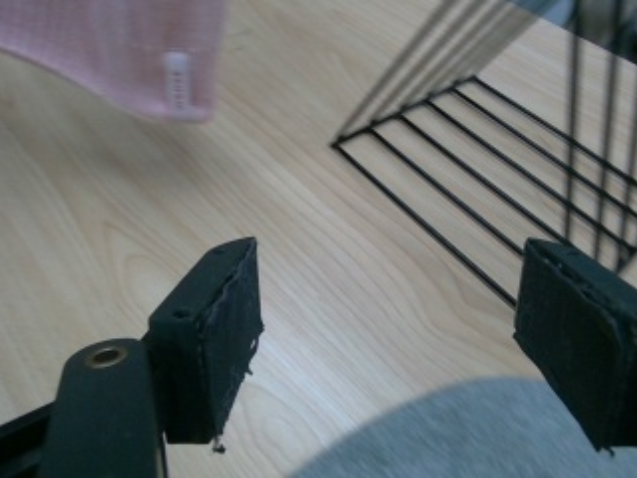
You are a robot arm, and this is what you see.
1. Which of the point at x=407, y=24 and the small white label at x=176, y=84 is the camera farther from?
Depth comparison of the point at x=407, y=24 and the small white label at x=176, y=84: the farther is the point at x=407, y=24.
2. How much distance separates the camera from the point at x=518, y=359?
From the lens, the point at x=518, y=359 is about 21.7 centimetres away.
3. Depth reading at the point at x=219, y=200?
From the look of it, the point at x=219, y=200 is 27.4 centimetres from the camera.
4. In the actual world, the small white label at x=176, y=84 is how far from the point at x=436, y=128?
The real-world distance between the small white label at x=176, y=84 and the point at x=436, y=128 is approximately 18.8 centimetres.
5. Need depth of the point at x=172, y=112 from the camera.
The camera sees the point at x=172, y=112 at a depth of 24.8 centimetres.
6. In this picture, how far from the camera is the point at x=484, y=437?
The camera is separated from the point at x=484, y=437 by 18.9 centimetres.
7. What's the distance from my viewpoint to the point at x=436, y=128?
The depth of the point at x=436, y=128 is 32.4 centimetres.
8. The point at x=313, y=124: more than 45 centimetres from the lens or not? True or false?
false
